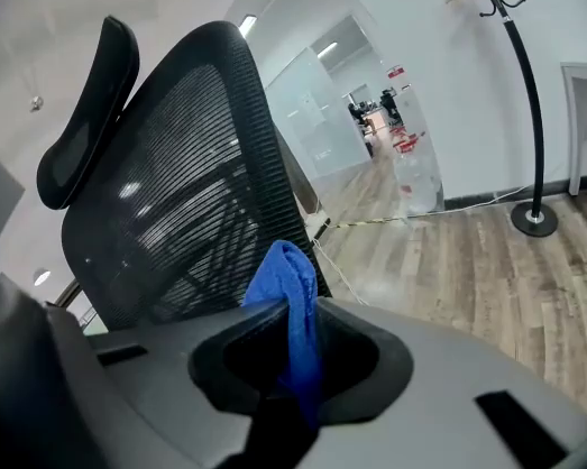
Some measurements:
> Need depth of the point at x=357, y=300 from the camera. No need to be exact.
36 in.
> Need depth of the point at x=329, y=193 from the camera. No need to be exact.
101 in.
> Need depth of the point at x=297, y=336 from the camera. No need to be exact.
4 in.
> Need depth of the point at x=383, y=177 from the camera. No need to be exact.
76 in.
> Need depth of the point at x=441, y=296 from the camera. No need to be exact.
25 in.
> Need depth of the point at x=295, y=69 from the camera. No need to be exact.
90 in.
